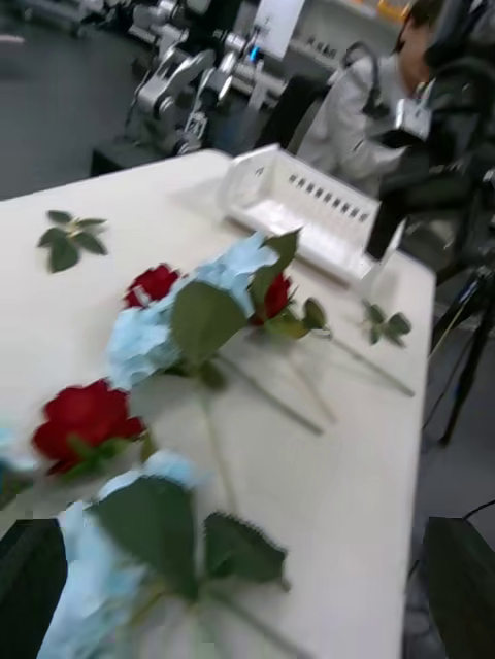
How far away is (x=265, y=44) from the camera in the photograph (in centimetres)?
263.8

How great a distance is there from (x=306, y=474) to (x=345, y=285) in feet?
1.550

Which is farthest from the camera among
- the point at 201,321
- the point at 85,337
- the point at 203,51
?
the point at 203,51

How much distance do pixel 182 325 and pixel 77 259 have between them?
0.868ft

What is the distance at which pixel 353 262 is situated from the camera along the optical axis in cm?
91.0

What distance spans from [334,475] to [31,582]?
43.0 centimetres

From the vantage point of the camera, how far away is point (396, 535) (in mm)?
441

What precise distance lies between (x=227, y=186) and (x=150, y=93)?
152.0cm

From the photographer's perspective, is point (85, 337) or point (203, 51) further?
point (203, 51)

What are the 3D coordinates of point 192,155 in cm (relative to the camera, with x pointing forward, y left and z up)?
(106.7, 14.0, 46.1)

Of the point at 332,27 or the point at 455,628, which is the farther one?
the point at 332,27

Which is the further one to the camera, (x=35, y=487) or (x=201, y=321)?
(x=201, y=321)

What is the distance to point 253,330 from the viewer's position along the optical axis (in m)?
0.615

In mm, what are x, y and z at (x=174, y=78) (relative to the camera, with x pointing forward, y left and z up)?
(1972, 347, 1239)

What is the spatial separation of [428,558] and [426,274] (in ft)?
3.465

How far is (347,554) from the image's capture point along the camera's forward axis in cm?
40.4

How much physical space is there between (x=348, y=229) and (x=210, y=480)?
73.4cm

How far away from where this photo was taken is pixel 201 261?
70.6 centimetres

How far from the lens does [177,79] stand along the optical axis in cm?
198.8

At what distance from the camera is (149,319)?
16.78 inches

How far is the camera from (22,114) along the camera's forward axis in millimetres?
2658

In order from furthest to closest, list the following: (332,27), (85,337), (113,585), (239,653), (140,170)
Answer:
(332,27) > (140,170) > (85,337) > (239,653) > (113,585)

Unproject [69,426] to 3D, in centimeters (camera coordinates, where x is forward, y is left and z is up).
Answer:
(33.7, 14.7, -8.2)
